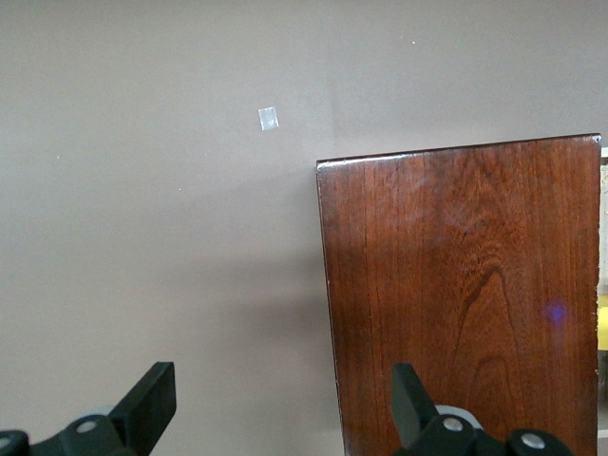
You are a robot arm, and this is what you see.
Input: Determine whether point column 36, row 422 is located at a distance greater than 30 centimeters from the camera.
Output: yes
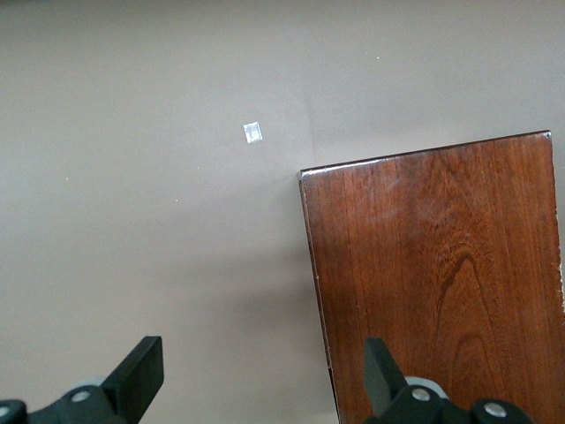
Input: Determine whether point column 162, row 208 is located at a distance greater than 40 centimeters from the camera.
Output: yes
